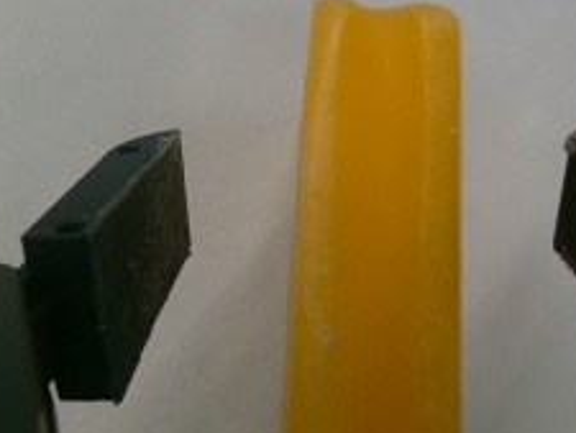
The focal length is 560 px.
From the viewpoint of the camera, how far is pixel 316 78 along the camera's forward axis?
0.344 feet

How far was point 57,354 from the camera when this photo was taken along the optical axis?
81 millimetres

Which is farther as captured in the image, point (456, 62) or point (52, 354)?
point (456, 62)

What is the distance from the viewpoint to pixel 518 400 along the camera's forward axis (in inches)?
6.27

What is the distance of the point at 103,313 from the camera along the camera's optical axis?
79 millimetres

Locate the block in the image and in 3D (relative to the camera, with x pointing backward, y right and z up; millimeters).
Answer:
[377, 298], at (-95, 15, -14)

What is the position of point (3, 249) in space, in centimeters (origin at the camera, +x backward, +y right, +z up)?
(-16.6, -8.0, -0.9)

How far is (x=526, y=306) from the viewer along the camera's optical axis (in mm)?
164

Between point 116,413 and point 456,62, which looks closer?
point 456,62

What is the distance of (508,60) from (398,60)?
0.299 feet

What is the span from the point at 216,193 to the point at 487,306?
88 millimetres

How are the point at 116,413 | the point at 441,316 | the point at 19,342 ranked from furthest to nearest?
the point at 116,413, the point at 441,316, the point at 19,342

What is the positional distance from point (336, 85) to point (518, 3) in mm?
112

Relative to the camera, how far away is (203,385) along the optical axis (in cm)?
15.9

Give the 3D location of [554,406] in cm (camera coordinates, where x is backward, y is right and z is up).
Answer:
(-15.9, 7.8, -5.5)

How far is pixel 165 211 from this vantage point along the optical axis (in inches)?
4.02

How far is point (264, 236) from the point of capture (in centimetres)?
16.7

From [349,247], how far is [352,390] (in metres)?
0.024
